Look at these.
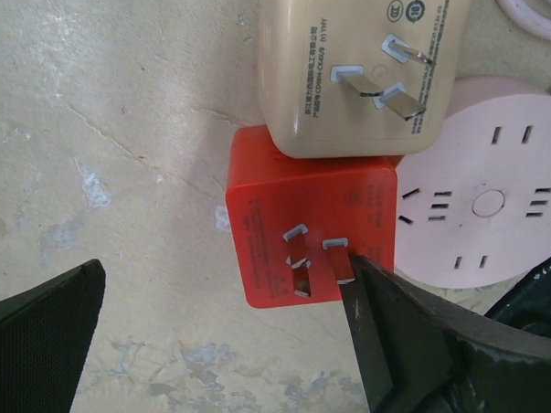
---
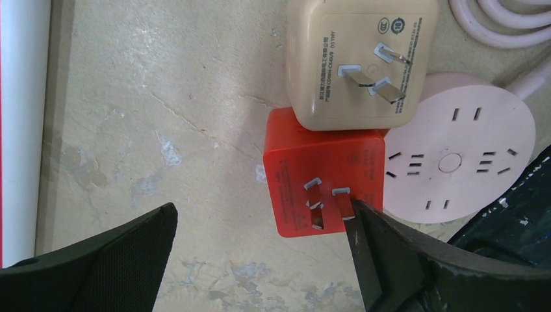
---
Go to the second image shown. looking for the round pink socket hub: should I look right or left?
Right
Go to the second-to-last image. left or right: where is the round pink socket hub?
Right
